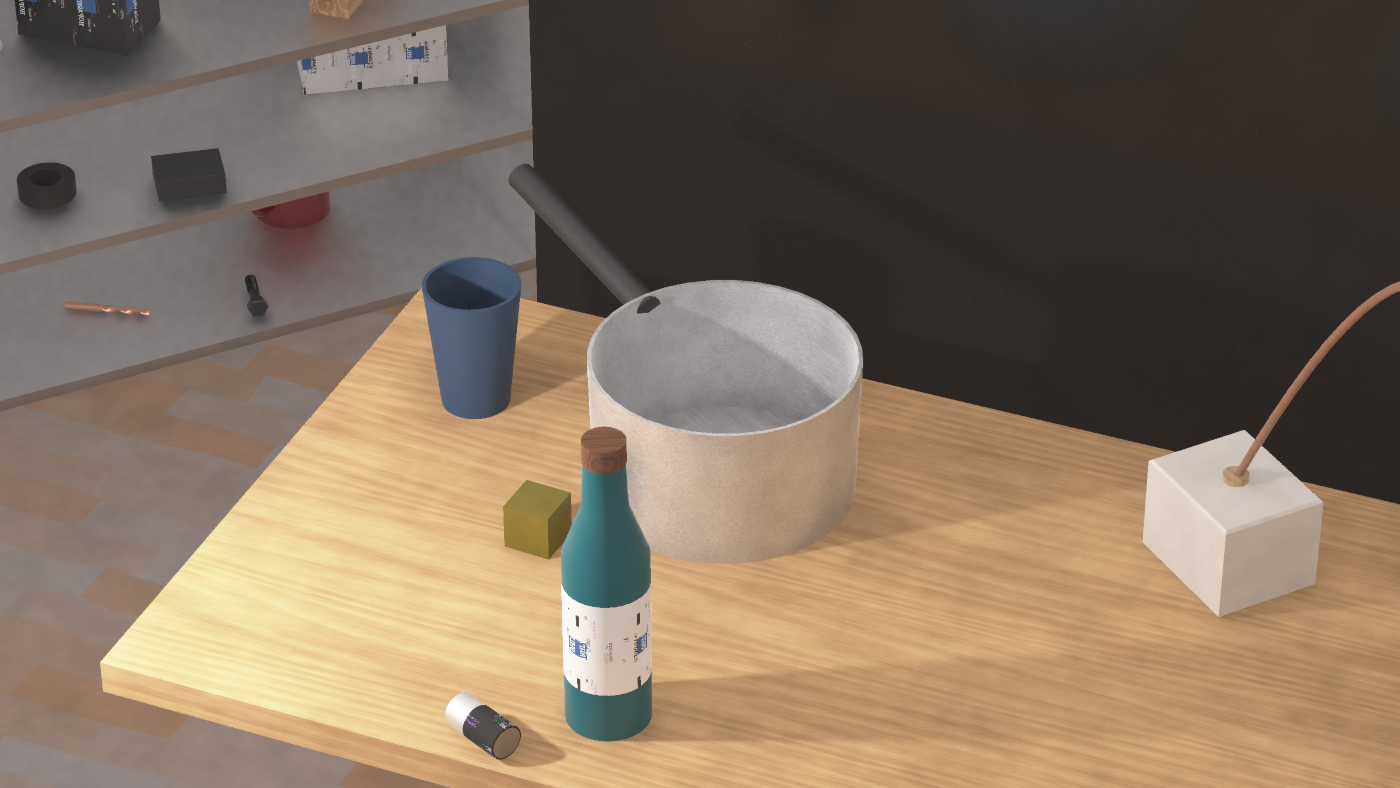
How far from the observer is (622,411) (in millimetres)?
2971

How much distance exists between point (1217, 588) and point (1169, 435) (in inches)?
18.11

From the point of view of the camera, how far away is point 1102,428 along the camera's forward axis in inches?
134.58

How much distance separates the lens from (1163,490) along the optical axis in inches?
117.32

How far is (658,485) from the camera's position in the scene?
9.797 feet

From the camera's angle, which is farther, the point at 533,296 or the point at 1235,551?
the point at 533,296

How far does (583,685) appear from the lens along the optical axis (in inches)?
111.29

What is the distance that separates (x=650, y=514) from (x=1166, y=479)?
1.212ft

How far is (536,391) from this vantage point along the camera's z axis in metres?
3.191

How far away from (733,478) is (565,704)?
0.719 ft

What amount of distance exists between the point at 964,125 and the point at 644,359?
367 mm

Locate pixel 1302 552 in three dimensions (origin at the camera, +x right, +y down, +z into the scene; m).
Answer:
(0.427, 0.112, 2.964)

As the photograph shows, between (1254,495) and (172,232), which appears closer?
(1254,495)

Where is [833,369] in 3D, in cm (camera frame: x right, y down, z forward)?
(9.9, -1.8, 309.5)

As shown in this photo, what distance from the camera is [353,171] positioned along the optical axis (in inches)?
169.39

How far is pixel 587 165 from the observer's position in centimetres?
348.2

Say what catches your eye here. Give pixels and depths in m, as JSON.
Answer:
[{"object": "bottle", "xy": [606, 600], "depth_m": 2.780}, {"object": "battery", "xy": [482, 725], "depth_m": 2.827}]
